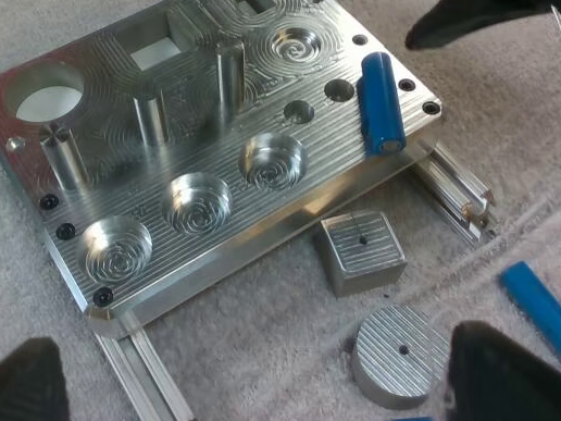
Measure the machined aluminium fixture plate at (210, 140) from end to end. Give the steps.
True size ≈ 24.0 cm
Opposite edges: (32, 208), (364, 29)
Size in the image = √((364 - 32)² + (208 - 29)²) = 377 px
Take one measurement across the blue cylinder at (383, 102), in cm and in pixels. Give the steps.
True size ≈ 2.3 cm
Opposite edges: (360, 107), (398, 100)
Size in the image = √((398 - 360)² + (107 - 100)²) = 39 px
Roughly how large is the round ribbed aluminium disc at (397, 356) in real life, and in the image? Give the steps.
True size ≈ 5.3 cm
Opposite edges: (375, 401), (419, 313)
Size in the image = √((419 - 375)² + (401 - 313)²) = 98 px
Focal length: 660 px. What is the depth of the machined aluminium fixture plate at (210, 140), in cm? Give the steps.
Distance = focal length × true size / size in the image = 660 × 24.0 / 377 = 42.0 cm
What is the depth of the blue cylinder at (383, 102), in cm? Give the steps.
Distance = focal length × true size / size in the image = 660 × 2.3 / 39 = 38.9 cm
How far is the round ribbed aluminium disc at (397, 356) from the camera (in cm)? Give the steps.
Distance = focal length × true size / size in the image = 660 × 5.3 / 98 = 35.7 cm
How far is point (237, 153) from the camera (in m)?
0.390
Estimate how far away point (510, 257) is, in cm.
41.0
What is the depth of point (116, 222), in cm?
36.7
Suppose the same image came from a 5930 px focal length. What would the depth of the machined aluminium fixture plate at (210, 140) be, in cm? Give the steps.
Distance = focal length × true size / size in the image = 5930 × 24.0 / 377 = 377.5 cm
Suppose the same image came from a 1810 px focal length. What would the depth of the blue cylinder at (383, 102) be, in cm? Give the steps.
Distance = focal length × true size / size in the image = 1810 × 2.3 / 39 = 106.7 cm
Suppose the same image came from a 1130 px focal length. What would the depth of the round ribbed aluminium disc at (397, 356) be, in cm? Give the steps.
Distance = focal length × true size / size in the image = 1130 × 5.3 / 98 = 61.1 cm
